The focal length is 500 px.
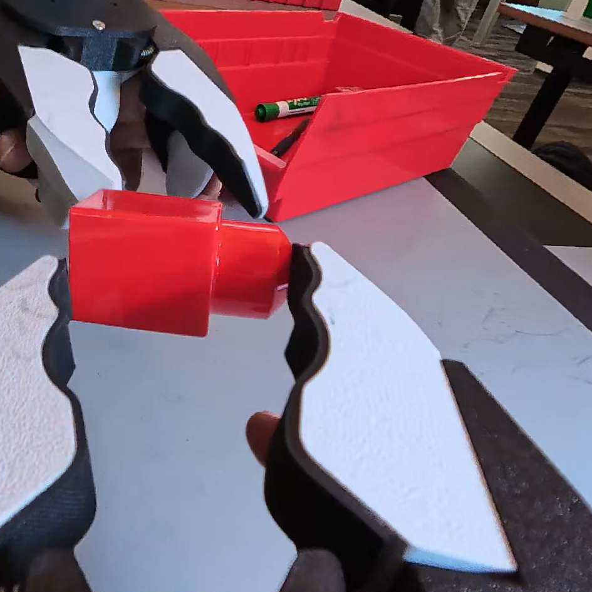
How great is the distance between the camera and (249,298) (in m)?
0.136

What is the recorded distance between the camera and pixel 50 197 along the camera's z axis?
18.7cm

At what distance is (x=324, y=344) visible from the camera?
97 millimetres

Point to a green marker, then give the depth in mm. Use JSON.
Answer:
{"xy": [287, 107], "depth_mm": 564}

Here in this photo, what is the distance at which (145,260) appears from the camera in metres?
0.122

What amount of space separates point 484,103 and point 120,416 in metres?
0.453

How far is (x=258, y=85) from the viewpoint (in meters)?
0.553

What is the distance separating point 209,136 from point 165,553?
0.164 metres

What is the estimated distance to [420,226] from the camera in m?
0.453

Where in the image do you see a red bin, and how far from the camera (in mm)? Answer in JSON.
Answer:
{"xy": [384, 138], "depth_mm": 418}

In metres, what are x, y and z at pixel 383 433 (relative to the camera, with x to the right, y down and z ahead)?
(0.012, 0.020, 0.081)

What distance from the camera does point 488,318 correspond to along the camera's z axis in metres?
0.370

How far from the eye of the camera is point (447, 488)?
0.245ft

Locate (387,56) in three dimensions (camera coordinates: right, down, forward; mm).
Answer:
(89, -264, 581)
